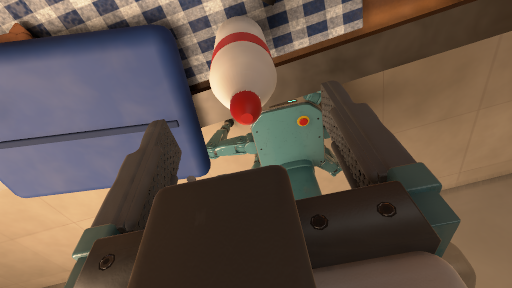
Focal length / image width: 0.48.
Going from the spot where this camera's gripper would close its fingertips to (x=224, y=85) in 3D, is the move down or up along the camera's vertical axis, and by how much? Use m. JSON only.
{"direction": "up", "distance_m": 0.028}

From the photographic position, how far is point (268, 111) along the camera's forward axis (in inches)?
36.66

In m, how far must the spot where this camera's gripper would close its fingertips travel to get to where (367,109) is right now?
0.071

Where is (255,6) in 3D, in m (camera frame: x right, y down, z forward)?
(-0.001, -0.146, 0.266)

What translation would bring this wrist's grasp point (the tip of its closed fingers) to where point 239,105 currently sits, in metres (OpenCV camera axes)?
(-0.004, -0.010, 0.005)

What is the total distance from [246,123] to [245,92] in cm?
2.1

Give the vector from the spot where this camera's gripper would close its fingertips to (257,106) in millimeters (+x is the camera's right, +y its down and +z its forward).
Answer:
(7, -10, 8)

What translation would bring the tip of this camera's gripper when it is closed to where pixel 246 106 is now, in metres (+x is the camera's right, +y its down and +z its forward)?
(0.000, -0.009, 0.004)

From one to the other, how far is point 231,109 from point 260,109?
0.064 feet

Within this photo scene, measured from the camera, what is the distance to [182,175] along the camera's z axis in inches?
14.50

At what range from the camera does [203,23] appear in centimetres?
27.3

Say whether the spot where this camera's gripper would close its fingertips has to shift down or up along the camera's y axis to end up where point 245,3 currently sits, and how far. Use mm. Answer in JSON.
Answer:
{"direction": "up", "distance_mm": 133}

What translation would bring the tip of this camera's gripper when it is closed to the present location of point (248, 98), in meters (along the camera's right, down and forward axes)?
(0.001, -0.015, 0.007)

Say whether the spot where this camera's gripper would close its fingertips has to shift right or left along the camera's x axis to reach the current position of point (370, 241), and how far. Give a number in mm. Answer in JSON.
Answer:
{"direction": "right", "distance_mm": 34}

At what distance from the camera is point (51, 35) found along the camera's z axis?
269mm

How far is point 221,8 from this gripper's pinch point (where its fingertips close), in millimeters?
170

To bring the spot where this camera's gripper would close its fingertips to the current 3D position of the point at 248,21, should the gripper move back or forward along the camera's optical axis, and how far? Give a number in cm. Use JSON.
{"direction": "forward", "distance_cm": 10.1}

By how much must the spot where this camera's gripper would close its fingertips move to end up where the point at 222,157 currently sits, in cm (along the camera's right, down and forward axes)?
(-18.1, 9.0, 124.1)

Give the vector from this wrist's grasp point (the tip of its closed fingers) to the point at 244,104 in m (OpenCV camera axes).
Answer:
(-0.001, -0.010, 0.004)

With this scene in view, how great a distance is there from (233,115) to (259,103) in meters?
0.019
